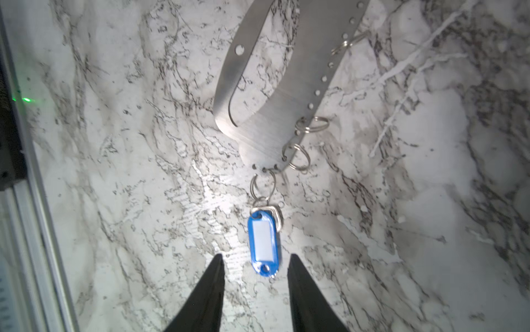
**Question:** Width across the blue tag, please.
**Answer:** ~22 millimeters

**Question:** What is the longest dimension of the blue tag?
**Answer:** ~49 millimeters

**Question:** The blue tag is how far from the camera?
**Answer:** ~145 millimeters

